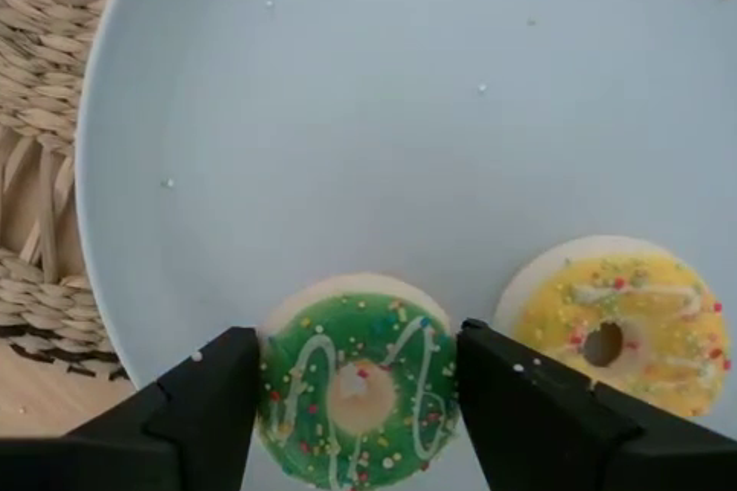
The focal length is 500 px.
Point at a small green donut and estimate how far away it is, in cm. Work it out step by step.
Location: (356, 381)
Edges: (261, 385), (457, 385)
Apparent size = 457 - 261 = 196 px
Physical size ≈ 3.7 cm
Depth = focal length * physical size / apparent size = 500 * 3.7 / 196 = 9.4 cm
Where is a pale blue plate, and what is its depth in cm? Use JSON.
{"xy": [322, 115], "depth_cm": 11.9}
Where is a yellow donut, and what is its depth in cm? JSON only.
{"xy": [614, 340], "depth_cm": 10.6}
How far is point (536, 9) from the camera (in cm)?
11.2
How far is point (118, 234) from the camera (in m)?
0.117
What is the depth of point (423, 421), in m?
0.092
